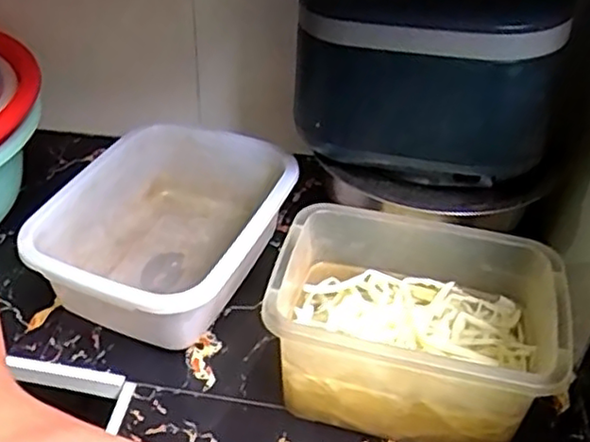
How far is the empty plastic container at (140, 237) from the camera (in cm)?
84.1
